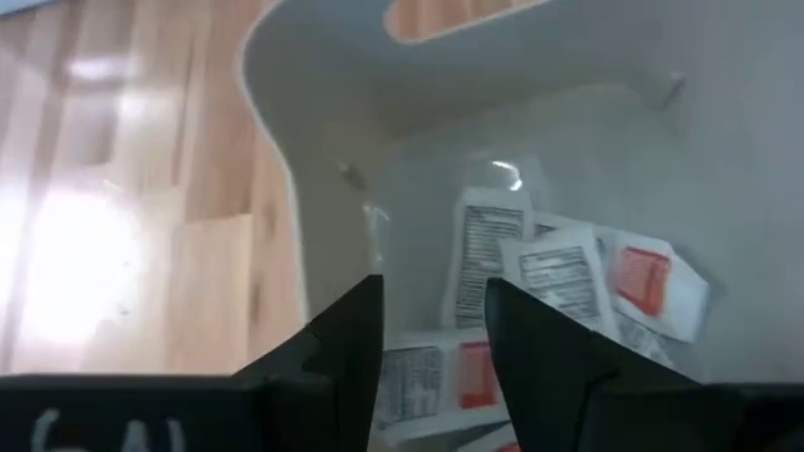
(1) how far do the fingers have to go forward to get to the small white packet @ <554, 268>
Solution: 3.6 cm.
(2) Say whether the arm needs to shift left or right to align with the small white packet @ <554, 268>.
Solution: Right.
